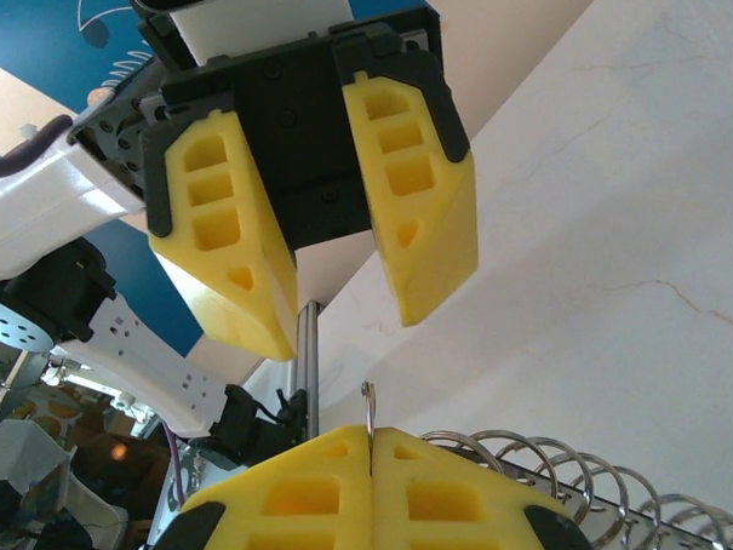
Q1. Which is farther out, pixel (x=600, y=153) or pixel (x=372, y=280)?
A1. Pixel (x=372, y=280) sits farther back.

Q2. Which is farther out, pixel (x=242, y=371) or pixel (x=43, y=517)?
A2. Pixel (x=43, y=517) sits farther back.

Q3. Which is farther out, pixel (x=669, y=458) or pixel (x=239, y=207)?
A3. Pixel (x=669, y=458) sits farther back.

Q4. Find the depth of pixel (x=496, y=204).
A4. About 547 millimetres.

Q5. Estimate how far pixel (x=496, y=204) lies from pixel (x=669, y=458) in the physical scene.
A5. It comes to 336 millimetres.

